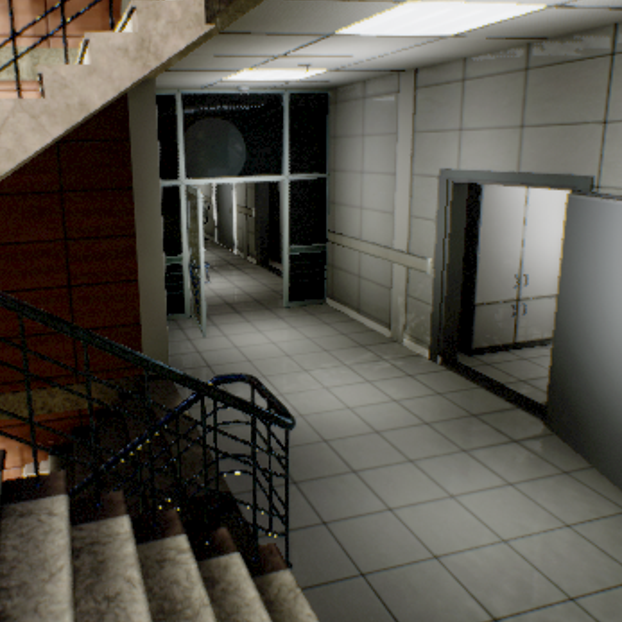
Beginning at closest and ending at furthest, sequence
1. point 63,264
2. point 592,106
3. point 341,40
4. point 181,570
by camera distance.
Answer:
point 181,570 < point 341,40 < point 592,106 < point 63,264

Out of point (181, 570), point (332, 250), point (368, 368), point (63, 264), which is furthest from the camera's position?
point (332, 250)

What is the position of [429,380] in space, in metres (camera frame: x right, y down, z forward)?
(1.18, 0.72, 6.51)

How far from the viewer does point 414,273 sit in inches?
283

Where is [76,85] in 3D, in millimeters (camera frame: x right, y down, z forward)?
(-1313, -1265, 2944)

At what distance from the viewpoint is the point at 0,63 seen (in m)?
4.88

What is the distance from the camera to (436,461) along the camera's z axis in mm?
4934

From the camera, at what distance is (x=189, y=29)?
3133 millimetres

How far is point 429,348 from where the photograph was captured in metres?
7.09

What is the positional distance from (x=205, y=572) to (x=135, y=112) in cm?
441

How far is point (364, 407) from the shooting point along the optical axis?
5.81m

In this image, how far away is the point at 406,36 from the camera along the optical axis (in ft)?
14.8

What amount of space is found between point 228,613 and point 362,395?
3.46 meters

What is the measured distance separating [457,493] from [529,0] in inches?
130

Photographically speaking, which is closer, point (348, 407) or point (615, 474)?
point (615, 474)

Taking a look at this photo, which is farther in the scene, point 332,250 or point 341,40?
point 332,250

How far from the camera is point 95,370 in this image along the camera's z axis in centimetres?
610

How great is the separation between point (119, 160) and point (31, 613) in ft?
15.1

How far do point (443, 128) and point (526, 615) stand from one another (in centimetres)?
463

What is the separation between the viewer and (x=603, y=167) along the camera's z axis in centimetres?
483

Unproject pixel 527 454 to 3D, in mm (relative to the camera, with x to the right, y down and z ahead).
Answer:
(1675, 1131, 5132)

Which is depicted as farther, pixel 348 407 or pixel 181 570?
pixel 348 407

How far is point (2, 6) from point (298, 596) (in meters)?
5.44
